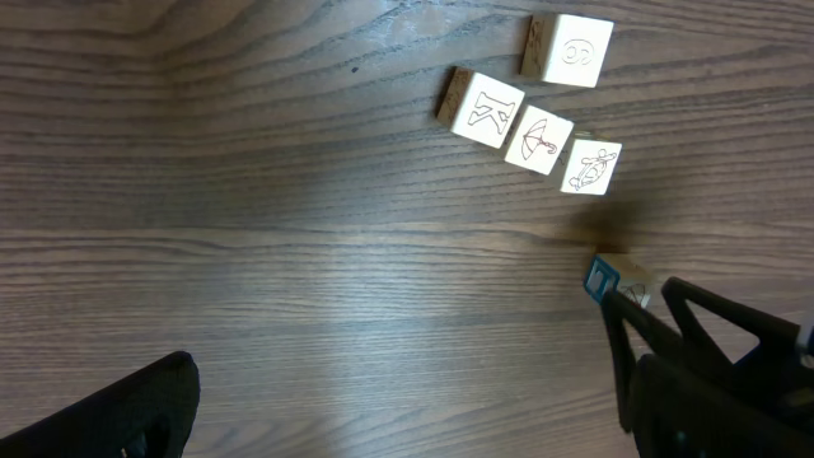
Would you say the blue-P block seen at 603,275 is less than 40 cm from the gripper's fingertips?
Yes
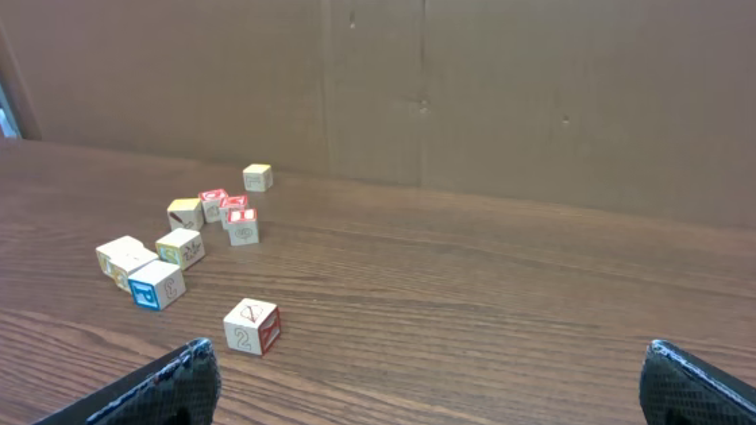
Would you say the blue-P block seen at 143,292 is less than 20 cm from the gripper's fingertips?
No
